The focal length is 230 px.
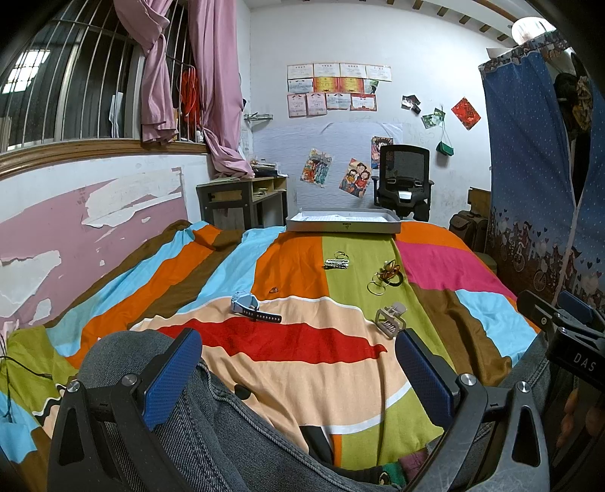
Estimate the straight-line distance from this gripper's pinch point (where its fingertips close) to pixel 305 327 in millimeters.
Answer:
288

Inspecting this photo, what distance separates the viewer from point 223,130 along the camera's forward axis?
58.04 inches

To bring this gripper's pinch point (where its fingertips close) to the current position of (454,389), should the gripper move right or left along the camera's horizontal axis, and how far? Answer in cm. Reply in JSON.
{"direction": "right", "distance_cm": 5.5}

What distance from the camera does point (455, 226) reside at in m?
1.465

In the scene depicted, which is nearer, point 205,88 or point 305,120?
point 205,88

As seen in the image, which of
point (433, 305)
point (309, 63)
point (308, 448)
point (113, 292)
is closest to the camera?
point (308, 448)

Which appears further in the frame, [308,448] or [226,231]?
[226,231]

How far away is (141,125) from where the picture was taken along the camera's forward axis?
2.617 feet

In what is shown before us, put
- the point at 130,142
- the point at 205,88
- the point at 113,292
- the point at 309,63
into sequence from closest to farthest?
the point at 113,292 < the point at 130,142 < the point at 205,88 < the point at 309,63

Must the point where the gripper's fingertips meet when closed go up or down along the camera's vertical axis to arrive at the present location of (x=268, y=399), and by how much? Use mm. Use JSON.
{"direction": "down", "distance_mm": 145}

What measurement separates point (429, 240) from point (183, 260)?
3.048 feet

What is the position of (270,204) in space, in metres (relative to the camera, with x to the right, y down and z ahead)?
(-0.326, -0.676, 2.584)

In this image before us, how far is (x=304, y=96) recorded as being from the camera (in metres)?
2.080

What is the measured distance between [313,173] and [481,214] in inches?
68.33

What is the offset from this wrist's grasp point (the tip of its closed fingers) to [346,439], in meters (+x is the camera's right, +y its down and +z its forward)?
(0.060, 0.185, 0.096)

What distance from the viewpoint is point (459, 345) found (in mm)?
336

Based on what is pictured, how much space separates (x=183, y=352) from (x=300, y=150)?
8.448 ft

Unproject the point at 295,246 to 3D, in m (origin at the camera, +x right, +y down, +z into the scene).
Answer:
(-0.010, -0.049, 0.656)

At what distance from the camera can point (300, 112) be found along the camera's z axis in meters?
2.160

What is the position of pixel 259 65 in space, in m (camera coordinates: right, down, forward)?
(-0.465, -2.322, 1.965)

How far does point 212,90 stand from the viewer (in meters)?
1.278

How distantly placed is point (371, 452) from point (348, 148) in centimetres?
255.2

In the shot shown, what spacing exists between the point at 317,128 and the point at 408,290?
7.505ft

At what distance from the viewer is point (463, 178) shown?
2112 mm

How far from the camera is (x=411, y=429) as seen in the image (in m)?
0.220

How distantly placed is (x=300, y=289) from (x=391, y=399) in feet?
1.030

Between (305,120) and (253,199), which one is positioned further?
(305,120)
